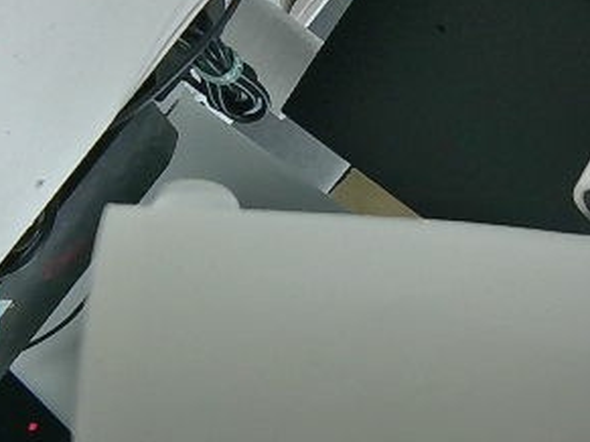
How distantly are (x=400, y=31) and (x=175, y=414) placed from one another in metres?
0.680

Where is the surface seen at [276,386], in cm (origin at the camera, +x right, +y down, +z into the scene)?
(-0.2, 1.7, 9.9)

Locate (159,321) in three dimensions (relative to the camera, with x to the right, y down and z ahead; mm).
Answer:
(-15, 11, 103)

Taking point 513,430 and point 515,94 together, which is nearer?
point 513,430

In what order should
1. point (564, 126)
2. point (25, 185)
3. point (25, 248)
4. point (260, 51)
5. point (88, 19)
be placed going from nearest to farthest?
point (88, 19)
point (25, 185)
point (25, 248)
point (564, 126)
point (260, 51)

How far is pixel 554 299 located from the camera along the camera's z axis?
103 mm

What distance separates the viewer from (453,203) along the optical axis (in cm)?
75.1

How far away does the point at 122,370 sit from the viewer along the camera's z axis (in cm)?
10.0

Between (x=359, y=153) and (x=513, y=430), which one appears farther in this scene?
(x=359, y=153)

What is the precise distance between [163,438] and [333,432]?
0.058ft

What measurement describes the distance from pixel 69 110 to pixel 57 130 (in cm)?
1.3

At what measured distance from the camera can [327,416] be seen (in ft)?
0.320

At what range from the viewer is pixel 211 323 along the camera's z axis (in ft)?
0.335

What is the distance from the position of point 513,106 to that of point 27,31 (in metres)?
0.454

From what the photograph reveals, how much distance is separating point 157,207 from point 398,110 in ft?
2.149

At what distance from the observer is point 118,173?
0.696 meters

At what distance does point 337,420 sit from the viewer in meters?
0.097

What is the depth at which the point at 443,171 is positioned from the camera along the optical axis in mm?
750

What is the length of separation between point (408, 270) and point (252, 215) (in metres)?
0.020

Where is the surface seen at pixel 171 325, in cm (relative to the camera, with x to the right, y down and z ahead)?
(-1.3, 1.1, 10.2)

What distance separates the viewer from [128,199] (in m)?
0.765

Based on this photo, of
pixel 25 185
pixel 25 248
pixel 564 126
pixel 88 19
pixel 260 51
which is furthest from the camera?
pixel 260 51

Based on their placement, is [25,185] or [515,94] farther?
[515,94]
